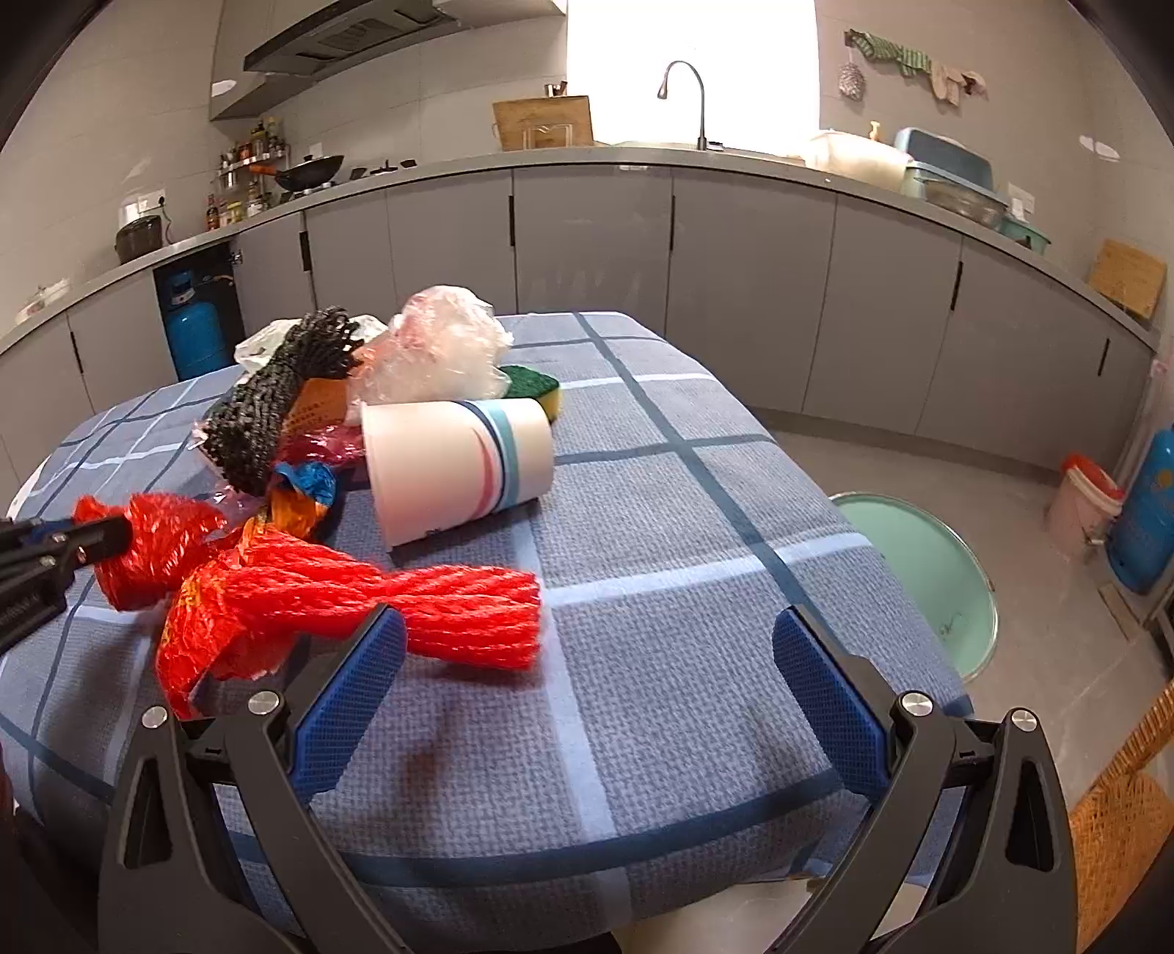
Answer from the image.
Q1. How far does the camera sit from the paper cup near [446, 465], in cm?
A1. 18.7

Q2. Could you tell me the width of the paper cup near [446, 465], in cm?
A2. 5.5

